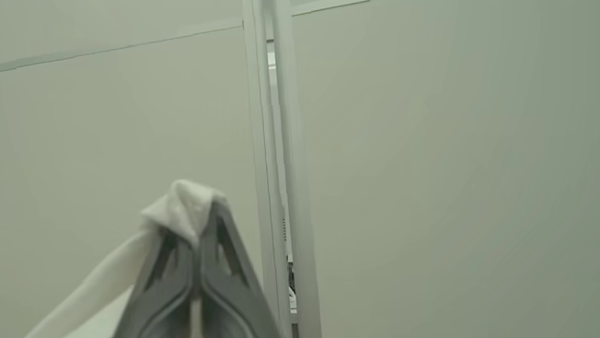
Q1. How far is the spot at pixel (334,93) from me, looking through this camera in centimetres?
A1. 75.1

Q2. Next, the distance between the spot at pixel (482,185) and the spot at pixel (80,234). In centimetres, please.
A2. 62.6

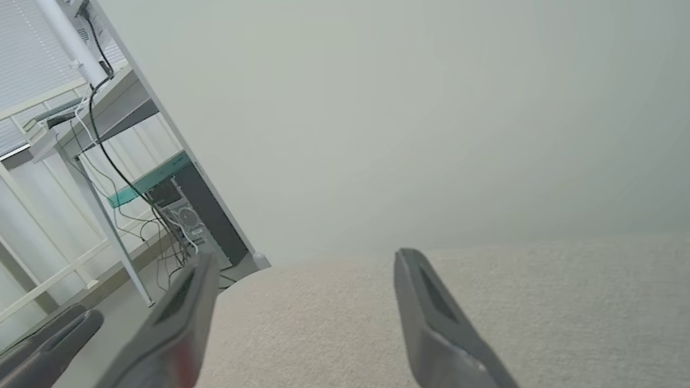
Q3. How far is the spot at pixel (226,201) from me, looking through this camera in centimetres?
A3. 101.0

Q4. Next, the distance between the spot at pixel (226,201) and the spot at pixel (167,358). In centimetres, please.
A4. 97.3

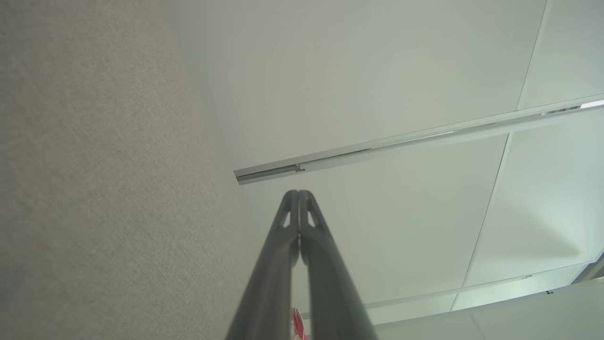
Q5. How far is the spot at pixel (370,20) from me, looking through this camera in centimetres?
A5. 56.8

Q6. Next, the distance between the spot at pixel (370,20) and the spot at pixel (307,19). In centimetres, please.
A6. 15.7

